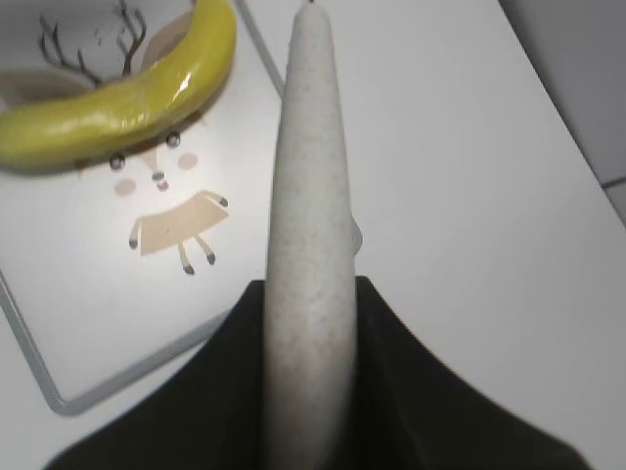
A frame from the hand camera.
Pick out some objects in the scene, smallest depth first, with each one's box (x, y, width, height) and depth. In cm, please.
- yellow banana: [0, 0, 237, 169], 29.1 cm
- white tray: [0, 0, 280, 414], 30.2 cm

